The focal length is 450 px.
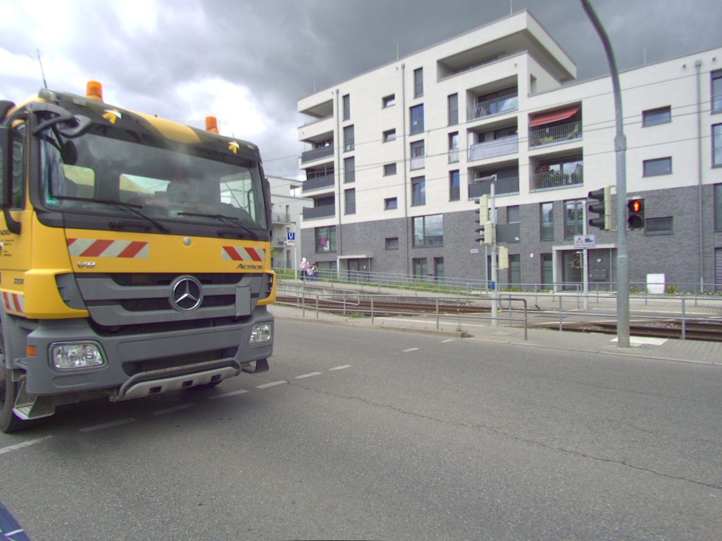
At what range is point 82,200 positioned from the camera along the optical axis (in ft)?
17.3

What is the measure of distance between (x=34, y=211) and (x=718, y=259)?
1223 inches

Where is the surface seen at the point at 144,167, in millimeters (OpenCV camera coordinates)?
(-2911, -1345, 5873)

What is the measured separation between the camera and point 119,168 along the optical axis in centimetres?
553

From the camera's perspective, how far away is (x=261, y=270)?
17.1ft

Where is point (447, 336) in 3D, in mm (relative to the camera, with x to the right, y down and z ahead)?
(1950, 1449, 10361)

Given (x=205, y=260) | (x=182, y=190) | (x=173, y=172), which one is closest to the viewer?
(x=205, y=260)

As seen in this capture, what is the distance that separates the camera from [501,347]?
9.03m

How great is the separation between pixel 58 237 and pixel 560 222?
31.0m

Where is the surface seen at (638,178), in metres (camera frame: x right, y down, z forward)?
(16.32, -5.25, 27.54)

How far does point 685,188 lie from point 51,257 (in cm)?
3090

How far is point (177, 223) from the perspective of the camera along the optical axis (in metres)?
4.30

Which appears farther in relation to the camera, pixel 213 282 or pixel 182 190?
pixel 182 190

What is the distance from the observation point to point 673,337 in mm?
11246

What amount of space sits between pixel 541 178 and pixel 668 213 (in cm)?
779

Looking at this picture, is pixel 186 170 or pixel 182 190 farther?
pixel 186 170

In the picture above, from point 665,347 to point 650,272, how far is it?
70.9 ft

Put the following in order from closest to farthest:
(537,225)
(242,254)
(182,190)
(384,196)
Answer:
(242,254)
(182,190)
(537,225)
(384,196)

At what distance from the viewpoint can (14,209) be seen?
3.57 meters

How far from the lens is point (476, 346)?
9.23 meters

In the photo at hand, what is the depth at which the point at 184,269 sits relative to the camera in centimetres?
436

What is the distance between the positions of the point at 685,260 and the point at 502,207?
1108 cm

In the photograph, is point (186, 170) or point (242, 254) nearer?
point (242, 254)
